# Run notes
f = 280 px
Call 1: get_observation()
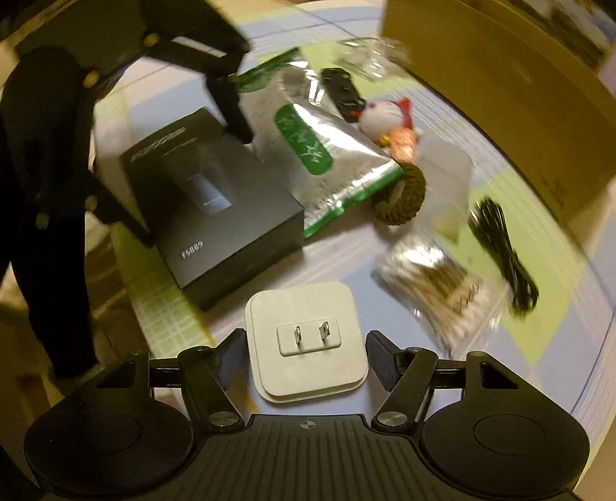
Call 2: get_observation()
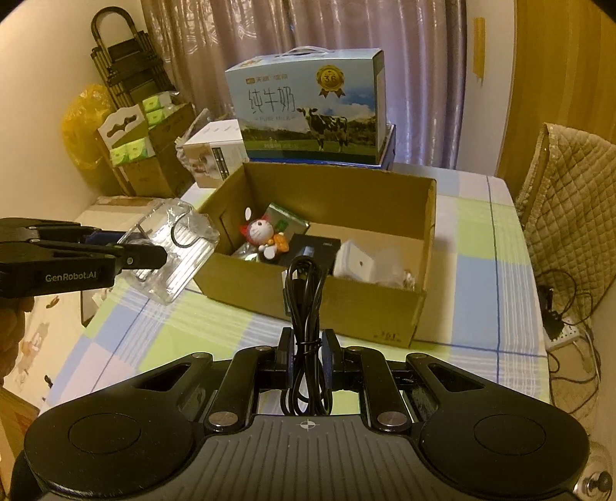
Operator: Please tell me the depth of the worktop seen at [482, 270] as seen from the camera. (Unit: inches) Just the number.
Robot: 16.5
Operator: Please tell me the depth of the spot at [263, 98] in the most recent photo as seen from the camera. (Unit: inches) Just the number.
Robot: 18.0
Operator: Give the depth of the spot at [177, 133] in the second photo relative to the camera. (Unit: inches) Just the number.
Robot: 46.7
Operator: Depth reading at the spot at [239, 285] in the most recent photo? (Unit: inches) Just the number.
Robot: 15.2
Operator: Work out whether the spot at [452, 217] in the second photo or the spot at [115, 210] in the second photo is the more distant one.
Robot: spot at [115, 210] in the second photo
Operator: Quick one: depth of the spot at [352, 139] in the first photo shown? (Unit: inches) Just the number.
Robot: 6.9
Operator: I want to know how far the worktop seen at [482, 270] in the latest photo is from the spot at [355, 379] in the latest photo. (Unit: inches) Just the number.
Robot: 17.1
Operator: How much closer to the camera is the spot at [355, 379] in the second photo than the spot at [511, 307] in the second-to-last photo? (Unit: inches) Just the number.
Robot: 3.7
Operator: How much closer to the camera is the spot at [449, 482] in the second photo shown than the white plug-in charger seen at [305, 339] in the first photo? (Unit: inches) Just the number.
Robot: 3.5
